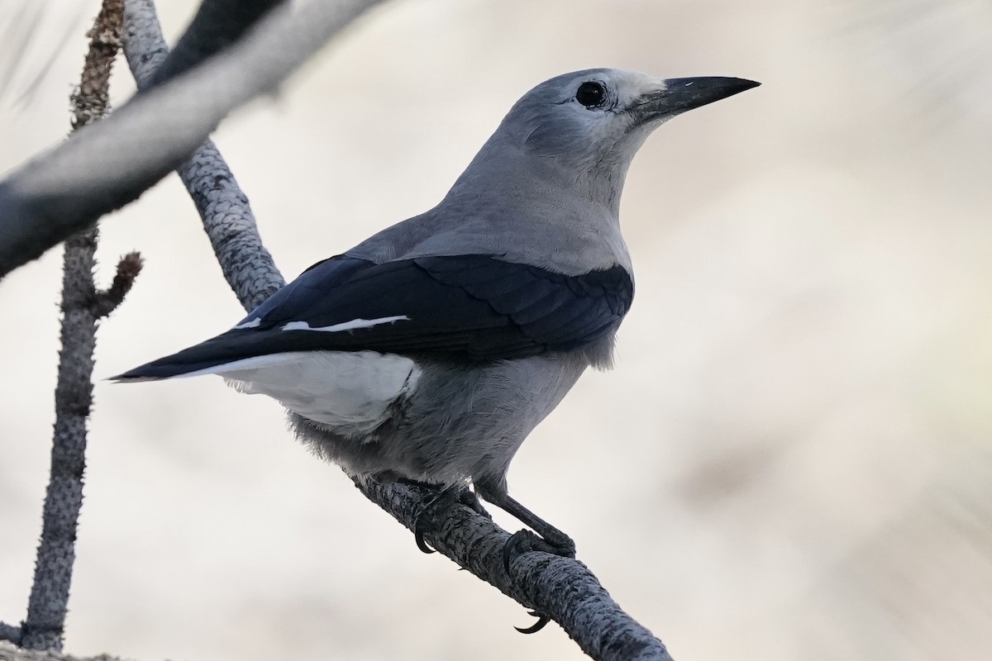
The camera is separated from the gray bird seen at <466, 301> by 53.6 cm.
